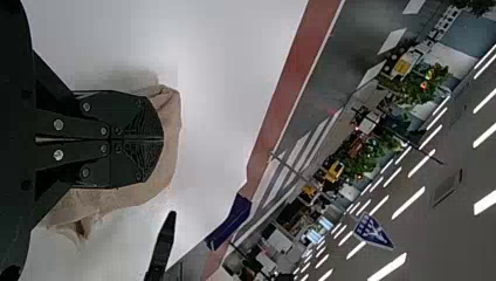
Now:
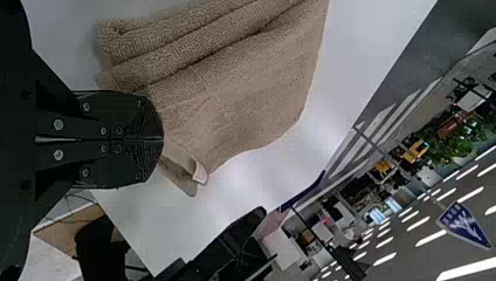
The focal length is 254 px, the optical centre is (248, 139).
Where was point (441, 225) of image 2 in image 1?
[356, 235]
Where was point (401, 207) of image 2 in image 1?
[333, 224]
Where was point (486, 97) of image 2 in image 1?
[376, 122]
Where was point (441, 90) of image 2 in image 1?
[345, 118]
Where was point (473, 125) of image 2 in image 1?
[373, 144]
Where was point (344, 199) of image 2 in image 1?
[281, 226]
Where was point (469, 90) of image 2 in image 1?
[364, 117]
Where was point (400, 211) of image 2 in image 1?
[332, 228]
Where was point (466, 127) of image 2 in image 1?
[369, 146]
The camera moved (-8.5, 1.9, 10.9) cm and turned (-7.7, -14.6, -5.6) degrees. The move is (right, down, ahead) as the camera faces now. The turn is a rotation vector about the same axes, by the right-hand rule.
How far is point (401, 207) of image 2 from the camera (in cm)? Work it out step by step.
Match in image 1: (333, 224)
Lens distortion: small
With the camera's turn undone = (333, 224) rotated by (7.7, 14.6, 5.6) degrees = (400, 207)
Parallax in x = 400 - 401 = -1 px, too small to triangulate
Depth ≈ 792.0 cm
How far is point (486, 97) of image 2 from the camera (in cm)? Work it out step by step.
Match in image 1: (376, 122)
Lens distortion: small
With the camera's turn undone = (376, 122) rotated by (7.7, 14.6, 5.6) degrees = (478, 99)
Parallax in x = 478 - 486 = -8 px, too small to triangulate
Depth ≈ 628.4 cm
